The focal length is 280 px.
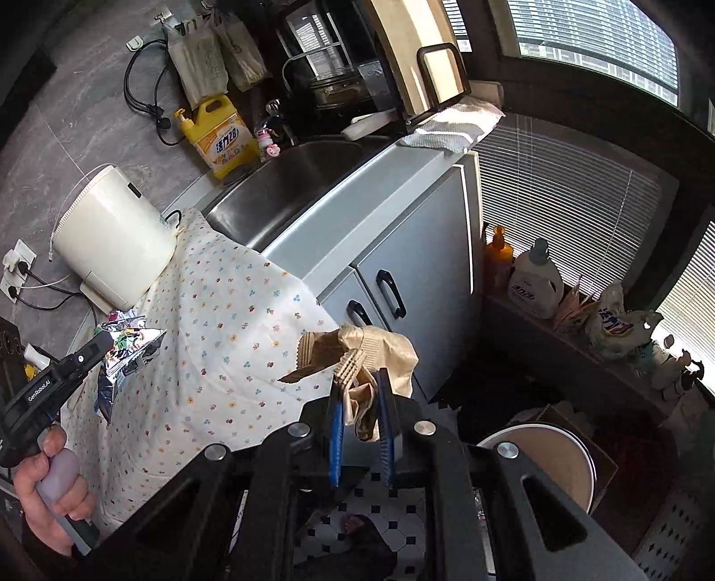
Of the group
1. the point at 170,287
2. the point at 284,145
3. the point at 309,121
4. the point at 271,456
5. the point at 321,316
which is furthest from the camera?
the point at 284,145

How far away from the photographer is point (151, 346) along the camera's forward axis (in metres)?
0.198

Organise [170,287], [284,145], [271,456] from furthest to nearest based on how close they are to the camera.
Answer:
[284,145] > [170,287] > [271,456]

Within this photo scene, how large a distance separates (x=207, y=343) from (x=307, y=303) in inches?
4.99

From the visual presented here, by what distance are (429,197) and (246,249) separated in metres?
0.274

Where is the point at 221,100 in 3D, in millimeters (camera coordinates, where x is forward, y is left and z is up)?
(483, 343, 520)

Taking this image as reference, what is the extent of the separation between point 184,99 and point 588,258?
1.113 m

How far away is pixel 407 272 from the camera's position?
0.437 meters

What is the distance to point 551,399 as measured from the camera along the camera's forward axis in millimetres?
840

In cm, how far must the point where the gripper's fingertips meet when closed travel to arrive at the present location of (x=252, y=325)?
18.0

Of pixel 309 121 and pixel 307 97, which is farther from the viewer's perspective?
pixel 309 121

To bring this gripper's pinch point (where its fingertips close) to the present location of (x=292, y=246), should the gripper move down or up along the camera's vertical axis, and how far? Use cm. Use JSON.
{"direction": "up", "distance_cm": 11.1}

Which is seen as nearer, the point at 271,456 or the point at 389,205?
the point at 271,456

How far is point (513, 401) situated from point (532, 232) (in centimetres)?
65.7

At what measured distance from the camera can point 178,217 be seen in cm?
49.9

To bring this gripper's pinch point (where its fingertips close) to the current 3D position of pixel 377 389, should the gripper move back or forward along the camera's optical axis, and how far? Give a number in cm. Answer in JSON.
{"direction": "back", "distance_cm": 2.4}

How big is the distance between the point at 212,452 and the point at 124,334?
0.209 metres

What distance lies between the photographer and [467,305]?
0.716 m

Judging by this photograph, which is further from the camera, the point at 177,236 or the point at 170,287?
the point at 177,236

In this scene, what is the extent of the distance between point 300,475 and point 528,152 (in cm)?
67.1

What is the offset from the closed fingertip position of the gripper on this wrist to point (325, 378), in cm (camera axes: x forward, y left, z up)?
(22.8, 4.3, -5.9)

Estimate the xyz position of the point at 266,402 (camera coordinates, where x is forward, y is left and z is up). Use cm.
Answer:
(30.4, 11.0, -11.5)

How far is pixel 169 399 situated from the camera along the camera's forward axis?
256mm

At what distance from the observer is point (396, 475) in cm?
6.0

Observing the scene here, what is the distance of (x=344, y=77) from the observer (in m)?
0.384

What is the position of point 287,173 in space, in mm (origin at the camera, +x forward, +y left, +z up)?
(593, 169, 322)

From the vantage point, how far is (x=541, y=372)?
2.738 ft
